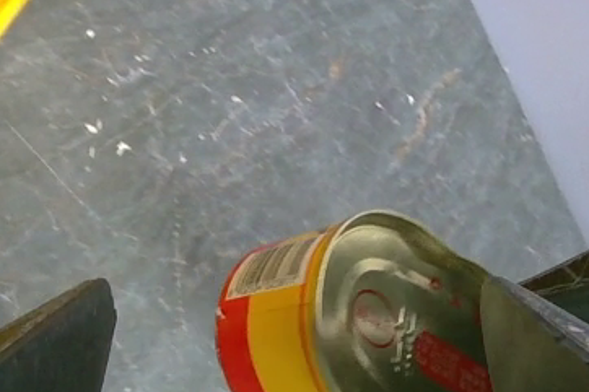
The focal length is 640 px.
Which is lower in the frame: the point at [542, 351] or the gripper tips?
In the frame, the point at [542, 351] appears lower than the gripper tips.

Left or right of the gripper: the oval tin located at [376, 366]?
Easy: right.

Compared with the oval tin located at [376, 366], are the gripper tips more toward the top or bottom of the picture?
The gripper tips are closer to the top edge than the oval tin located at [376, 366].

